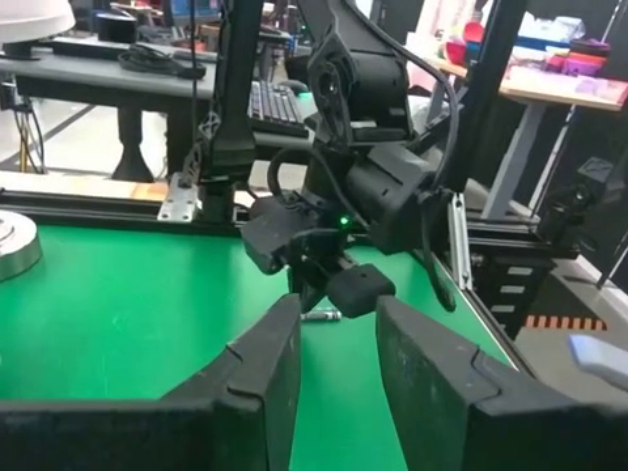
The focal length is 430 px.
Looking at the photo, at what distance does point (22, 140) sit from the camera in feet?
3.252

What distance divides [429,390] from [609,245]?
2.842 metres

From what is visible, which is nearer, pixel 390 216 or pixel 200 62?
pixel 390 216

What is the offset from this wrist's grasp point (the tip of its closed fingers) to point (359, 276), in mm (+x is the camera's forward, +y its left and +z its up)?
(280, -34, -18)

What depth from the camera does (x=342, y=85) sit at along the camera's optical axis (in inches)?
13.10

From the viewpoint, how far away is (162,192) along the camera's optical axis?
0.740 m

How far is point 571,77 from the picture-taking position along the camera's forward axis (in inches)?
82.87

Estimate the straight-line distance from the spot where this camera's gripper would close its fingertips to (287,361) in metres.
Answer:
0.038

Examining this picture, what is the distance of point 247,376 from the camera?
6.4cm

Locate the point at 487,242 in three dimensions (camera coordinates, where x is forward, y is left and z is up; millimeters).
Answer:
(726, -294, -12)

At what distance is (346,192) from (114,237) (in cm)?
38.9

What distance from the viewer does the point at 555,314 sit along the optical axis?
7.045ft

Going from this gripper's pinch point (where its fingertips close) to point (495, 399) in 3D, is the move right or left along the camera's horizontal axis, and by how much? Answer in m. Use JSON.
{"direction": "right", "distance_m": 0.018}

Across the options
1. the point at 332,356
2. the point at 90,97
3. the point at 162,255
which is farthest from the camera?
the point at 90,97

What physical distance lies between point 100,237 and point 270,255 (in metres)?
0.344

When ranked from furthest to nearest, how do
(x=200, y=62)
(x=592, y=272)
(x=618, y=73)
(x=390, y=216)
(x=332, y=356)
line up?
(x=592, y=272), (x=618, y=73), (x=200, y=62), (x=332, y=356), (x=390, y=216)

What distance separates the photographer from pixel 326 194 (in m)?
0.386

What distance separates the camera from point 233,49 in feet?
1.685

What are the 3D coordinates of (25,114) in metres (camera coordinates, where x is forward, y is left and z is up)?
(0.954, 0.667, 0.280)

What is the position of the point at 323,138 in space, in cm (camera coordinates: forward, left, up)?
(36.8, -0.8, 8.4)

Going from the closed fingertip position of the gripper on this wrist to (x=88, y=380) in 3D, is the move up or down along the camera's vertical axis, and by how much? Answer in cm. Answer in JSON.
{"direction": "down", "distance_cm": 11.2}

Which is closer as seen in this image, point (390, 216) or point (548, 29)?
point (390, 216)

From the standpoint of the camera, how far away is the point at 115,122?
3.572m

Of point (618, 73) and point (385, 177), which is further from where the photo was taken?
point (618, 73)

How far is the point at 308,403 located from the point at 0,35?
41.3cm

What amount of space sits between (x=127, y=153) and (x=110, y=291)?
2395 millimetres

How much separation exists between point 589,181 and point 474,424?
73.4cm
